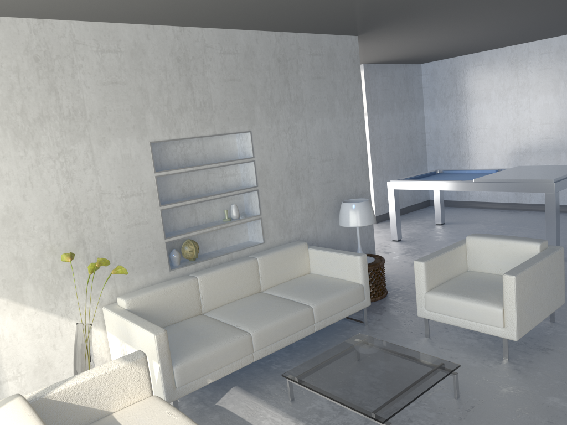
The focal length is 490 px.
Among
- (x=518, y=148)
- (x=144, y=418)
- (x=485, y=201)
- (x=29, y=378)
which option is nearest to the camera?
(x=144, y=418)

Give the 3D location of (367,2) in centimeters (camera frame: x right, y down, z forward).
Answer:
(62, -154, 360)

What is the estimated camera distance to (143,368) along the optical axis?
2.54 meters

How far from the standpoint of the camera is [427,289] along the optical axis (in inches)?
142

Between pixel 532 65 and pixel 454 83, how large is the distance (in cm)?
126

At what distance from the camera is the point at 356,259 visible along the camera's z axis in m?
3.95

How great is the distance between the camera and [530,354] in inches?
129

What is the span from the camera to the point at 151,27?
11.6 ft

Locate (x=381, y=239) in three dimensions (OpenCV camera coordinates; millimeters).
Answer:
(1363, 380, 6812)

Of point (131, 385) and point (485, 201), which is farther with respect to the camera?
point (485, 201)

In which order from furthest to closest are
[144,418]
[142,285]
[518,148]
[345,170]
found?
[518,148], [345,170], [142,285], [144,418]

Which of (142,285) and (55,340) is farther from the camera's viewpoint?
(142,285)

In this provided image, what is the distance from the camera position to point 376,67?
7724 mm

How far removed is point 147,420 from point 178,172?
6.33 ft

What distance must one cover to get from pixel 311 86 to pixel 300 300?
2053 millimetres

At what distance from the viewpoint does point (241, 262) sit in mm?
3913

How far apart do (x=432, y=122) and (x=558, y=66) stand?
2139 mm

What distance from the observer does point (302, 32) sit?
448 cm

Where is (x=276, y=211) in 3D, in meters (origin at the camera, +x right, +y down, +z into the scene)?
(-0.06, -0.01, 4.41)

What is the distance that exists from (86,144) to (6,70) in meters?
0.62

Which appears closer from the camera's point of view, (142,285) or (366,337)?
(366,337)

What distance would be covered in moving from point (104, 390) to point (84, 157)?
1591 millimetres

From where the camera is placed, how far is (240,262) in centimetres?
390
